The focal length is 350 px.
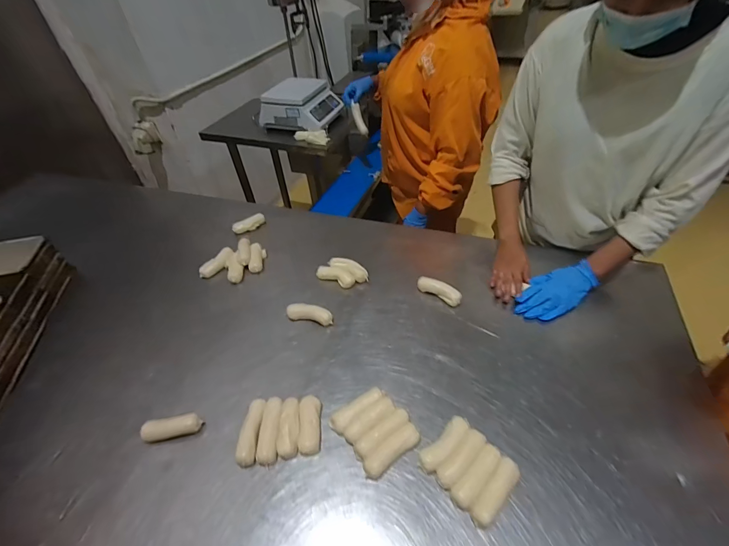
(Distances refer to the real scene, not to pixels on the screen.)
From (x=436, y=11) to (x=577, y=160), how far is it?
573 mm

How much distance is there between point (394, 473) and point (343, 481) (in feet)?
0.286

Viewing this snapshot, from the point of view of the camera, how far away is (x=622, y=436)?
2.060ft

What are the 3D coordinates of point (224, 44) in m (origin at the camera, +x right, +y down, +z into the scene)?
(-0.715, -1.168, 1.792)

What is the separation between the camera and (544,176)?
87.6cm

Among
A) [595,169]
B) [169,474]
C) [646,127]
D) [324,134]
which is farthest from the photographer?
[324,134]

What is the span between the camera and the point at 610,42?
26.28 inches

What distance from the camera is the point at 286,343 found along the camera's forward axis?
0.812 metres

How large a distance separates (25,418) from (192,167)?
4.960 feet

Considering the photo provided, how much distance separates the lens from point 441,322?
819 millimetres

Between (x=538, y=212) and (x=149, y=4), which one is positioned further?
(x=149, y=4)

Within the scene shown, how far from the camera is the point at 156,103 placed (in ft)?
5.635

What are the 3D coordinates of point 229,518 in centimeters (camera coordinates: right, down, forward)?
(-21.6, 39.5, 56.3)

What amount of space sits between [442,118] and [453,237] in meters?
0.350

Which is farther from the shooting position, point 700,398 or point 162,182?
point 162,182

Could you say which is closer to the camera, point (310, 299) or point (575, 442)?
point (575, 442)

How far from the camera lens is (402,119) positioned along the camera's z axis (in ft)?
3.711

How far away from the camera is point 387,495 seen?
0.572 m

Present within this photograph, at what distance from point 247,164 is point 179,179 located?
0.454m

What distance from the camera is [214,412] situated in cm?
68.7

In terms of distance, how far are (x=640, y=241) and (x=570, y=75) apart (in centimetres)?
39.4

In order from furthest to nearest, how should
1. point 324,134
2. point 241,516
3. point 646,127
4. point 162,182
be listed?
point 162,182, point 324,134, point 646,127, point 241,516

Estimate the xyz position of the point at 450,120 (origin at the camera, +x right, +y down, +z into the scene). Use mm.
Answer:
(243, -432, 991)
